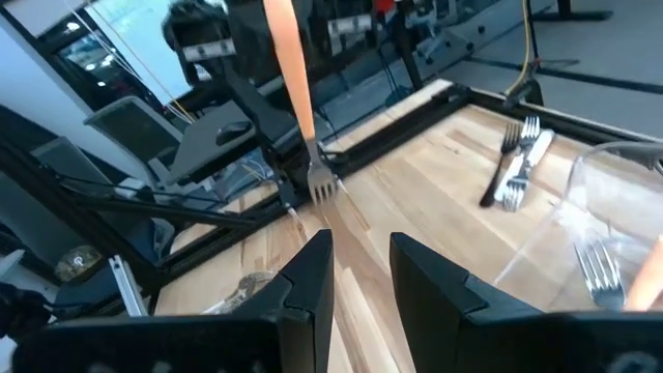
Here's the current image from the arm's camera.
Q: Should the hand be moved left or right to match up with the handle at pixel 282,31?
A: Going by the photo, left.
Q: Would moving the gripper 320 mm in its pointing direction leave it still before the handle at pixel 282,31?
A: No
